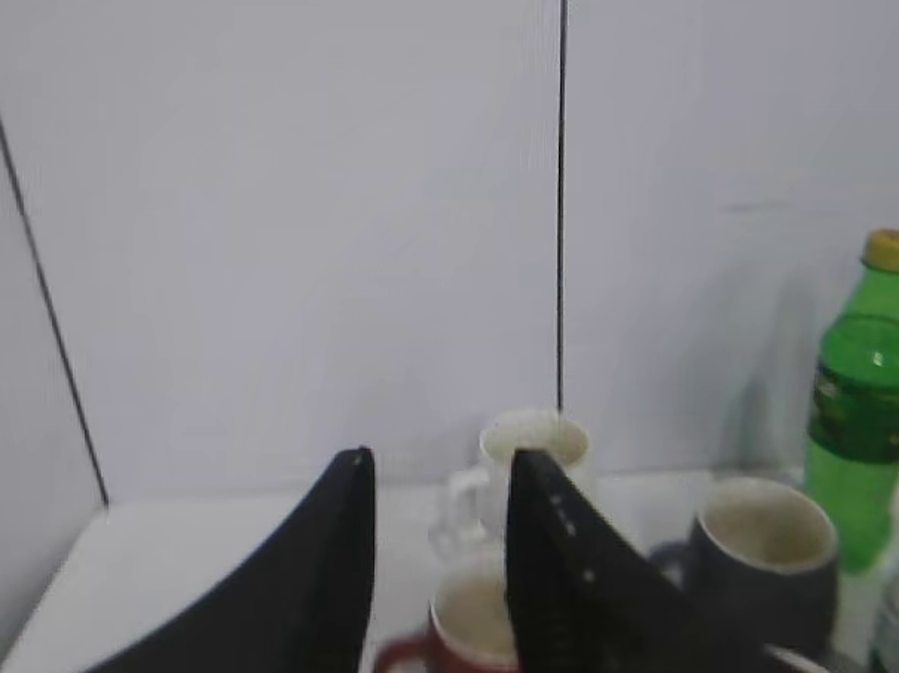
The forward distance from the fingertips along the tool axis to the red cup @ (459, 655) is 187 millimeters.
Relative to the gripper, the red cup @ (459, 655) is on the right.
